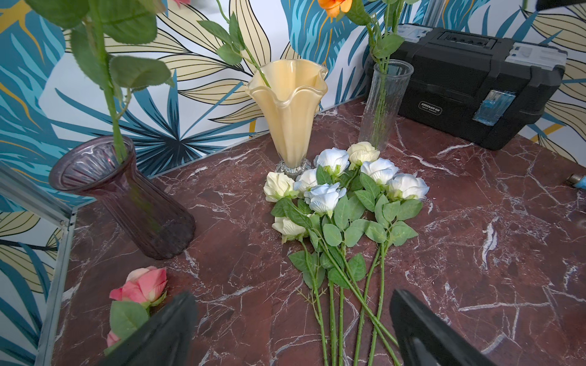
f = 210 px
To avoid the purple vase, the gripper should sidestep right.
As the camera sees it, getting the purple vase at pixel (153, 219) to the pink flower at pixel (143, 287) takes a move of 1.1 cm to the left, 10.2 cm down and 0.8 cm back.
